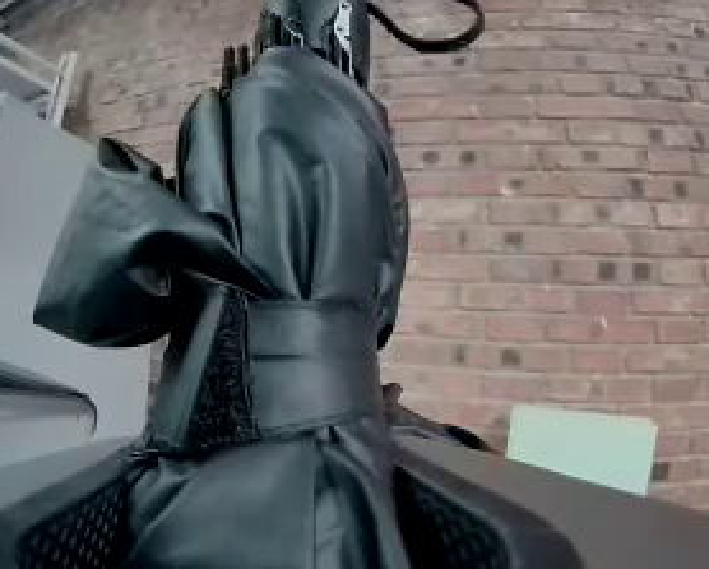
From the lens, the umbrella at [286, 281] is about 9.4 centimetres away.
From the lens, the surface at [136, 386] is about 76.8 centimetres away.
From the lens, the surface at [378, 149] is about 10.6 centimetres away.
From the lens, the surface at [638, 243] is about 72.3 centimetres away.
